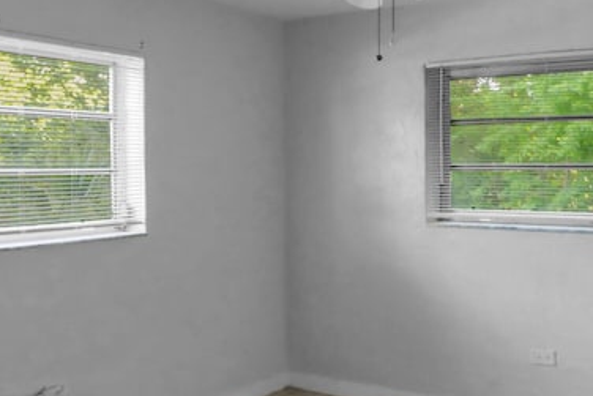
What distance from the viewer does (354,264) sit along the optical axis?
456 centimetres

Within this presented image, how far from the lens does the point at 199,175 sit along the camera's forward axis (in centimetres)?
420

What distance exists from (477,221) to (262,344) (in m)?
1.48

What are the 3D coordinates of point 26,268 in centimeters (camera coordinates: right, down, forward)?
(-113, 30, 337)

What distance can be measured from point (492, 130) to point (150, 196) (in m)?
1.81

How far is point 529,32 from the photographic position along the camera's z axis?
3.89 m

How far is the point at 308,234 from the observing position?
4748 mm

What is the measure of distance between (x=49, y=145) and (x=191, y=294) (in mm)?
1108

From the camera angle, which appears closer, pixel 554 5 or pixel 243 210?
pixel 554 5

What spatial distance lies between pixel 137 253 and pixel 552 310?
82.5 inches

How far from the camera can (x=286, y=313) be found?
484 cm

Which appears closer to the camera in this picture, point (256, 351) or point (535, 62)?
point (535, 62)

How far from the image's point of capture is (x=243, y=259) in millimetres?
4514

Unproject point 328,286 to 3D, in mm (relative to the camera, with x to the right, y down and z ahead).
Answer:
(195, 527, 4668)

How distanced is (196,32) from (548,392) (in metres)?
2.61

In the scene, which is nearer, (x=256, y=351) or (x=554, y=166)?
(x=554, y=166)

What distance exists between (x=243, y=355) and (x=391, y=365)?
0.85 m

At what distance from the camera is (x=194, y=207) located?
13.7ft

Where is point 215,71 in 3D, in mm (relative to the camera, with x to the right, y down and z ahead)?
(-438, -684, 4271)

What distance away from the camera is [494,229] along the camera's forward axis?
4.06 metres

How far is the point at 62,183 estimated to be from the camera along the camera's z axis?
11.9ft
